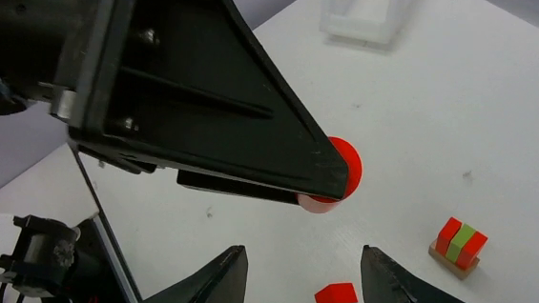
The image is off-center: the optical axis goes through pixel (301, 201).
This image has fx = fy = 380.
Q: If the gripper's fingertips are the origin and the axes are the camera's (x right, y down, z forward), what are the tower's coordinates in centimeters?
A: (15.5, 2.4, 22.1)
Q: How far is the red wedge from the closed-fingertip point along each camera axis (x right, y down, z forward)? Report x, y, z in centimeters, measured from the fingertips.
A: (3.9, 8.9, 27.8)
